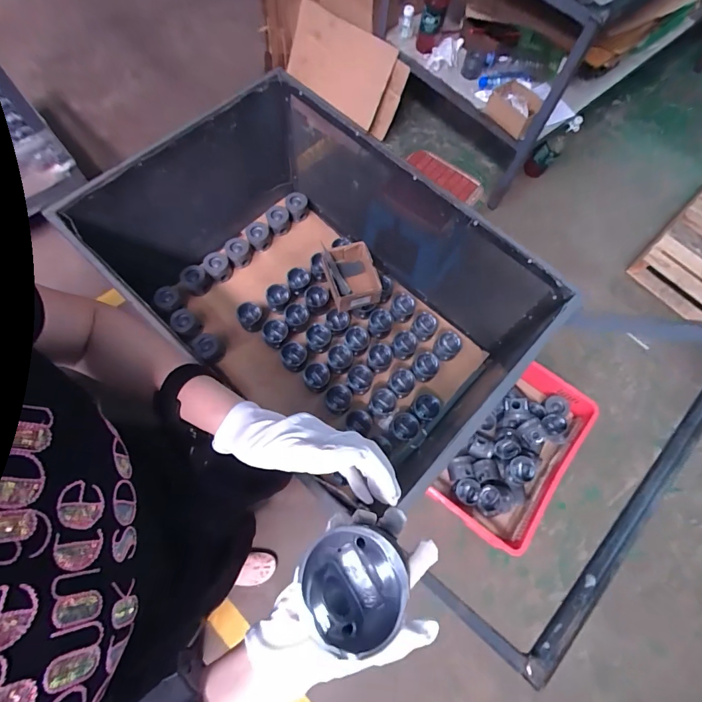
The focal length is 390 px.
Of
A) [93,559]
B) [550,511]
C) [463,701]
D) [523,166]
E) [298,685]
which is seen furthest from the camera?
[523,166]

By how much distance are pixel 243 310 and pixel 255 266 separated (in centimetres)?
25.0

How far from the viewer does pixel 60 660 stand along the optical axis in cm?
22.3

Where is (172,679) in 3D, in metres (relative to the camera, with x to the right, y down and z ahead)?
(-0.133, 0.245, 0.289)

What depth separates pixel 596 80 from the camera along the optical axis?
1.568 m

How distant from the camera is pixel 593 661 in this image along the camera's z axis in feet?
4.043

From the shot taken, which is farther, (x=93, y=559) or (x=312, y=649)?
(x=312, y=649)

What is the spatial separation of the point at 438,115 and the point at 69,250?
172.5 centimetres

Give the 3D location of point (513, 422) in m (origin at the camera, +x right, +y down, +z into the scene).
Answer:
(0.583, 0.258, 1.393)

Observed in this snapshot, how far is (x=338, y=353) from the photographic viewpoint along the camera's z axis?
1295 millimetres

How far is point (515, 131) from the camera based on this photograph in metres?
1.590

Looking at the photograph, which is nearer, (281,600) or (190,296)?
(281,600)

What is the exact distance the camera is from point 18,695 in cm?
20.3

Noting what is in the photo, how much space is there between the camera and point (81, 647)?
0.772ft

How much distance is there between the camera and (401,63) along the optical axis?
1.685 metres

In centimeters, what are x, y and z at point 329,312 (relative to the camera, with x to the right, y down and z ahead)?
(-7.4, -13.1, 133.6)

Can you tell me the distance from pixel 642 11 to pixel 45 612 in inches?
89.60

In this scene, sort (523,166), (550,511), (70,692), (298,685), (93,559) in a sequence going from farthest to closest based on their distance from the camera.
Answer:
(523,166) → (550,511) → (298,685) → (93,559) → (70,692)

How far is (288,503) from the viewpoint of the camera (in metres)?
1.370

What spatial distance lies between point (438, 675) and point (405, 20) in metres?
2.478

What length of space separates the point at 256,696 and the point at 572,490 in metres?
1.502

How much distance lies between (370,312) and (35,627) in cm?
118.8

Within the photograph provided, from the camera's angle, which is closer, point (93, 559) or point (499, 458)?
point (93, 559)
